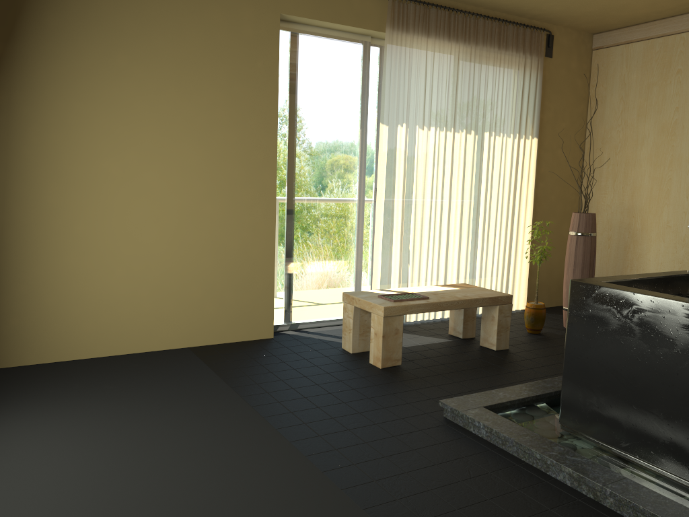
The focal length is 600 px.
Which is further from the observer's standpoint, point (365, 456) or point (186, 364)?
point (186, 364)

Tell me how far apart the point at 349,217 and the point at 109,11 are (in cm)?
224

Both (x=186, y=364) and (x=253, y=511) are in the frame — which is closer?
(x=253, y=511)

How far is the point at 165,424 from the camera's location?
2.83 metres

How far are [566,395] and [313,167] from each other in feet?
8.42

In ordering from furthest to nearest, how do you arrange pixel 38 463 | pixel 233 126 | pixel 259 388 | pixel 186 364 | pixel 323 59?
pixel 323 59, pixel 233 126, pixel 186 364, pixel 259 388, pixel 38 463

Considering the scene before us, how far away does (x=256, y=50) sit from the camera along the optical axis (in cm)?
410

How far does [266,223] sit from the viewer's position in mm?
4279

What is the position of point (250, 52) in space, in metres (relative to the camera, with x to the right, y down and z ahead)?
(-0.64, -1.35, 4.08)

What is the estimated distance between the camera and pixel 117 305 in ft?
12.6

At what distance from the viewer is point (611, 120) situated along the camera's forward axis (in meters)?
5.62

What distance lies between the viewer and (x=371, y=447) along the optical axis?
2.65 meters

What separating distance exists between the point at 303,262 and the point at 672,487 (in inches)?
116

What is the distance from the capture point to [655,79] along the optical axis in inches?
206

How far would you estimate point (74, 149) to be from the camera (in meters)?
3.60

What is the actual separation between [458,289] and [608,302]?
182cm

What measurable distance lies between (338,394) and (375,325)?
636mm

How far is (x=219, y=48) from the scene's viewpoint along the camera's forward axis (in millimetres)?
3968

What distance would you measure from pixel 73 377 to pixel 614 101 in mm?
5084

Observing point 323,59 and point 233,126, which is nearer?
point 233,126

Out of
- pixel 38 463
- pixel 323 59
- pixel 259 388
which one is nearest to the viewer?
pixel 38 463

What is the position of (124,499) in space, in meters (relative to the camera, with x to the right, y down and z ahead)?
(-0.80, 0.91, 2.17)

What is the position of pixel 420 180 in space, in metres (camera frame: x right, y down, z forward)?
(0.62, -0.56, 4.86)
